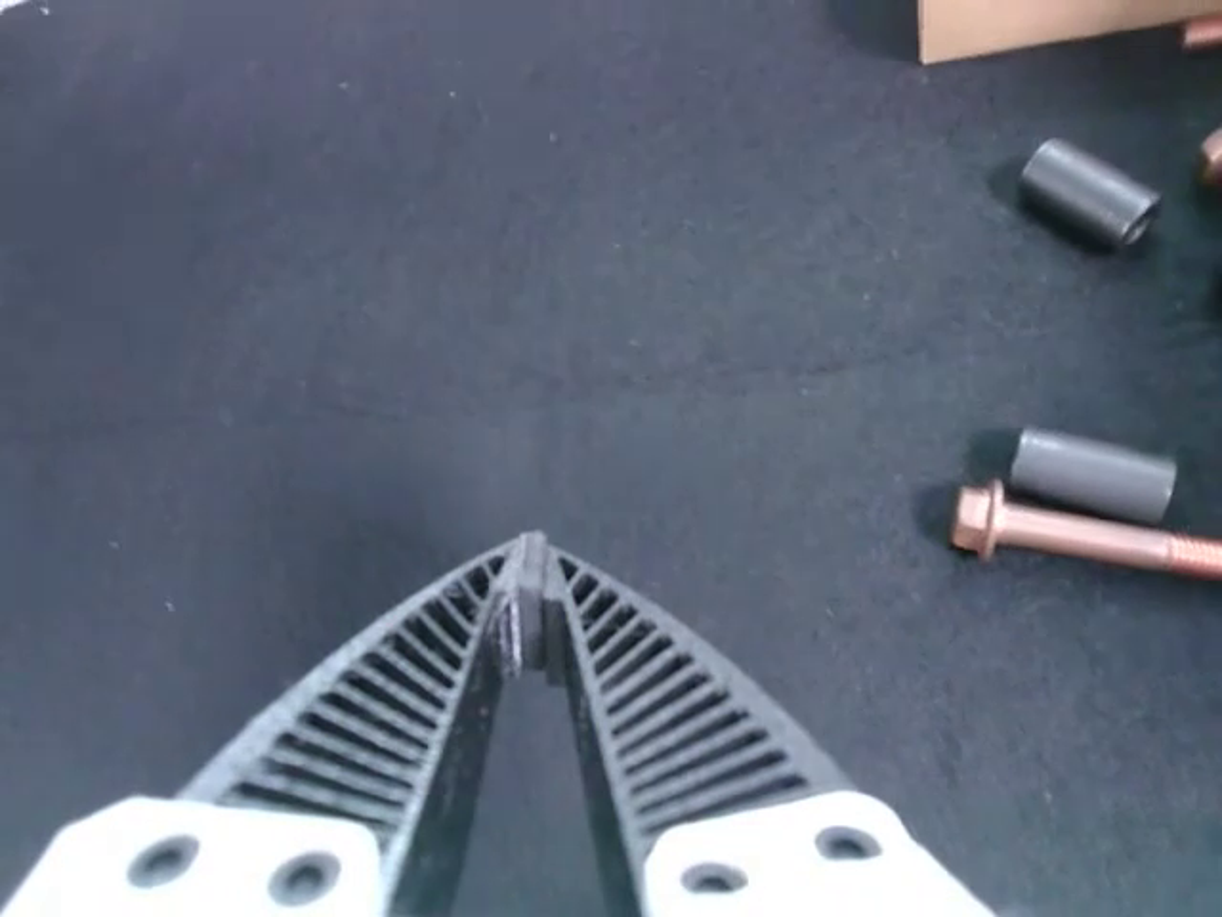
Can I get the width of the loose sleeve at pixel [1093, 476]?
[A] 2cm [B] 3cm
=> A
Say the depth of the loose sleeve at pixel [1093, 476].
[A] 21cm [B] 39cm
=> A
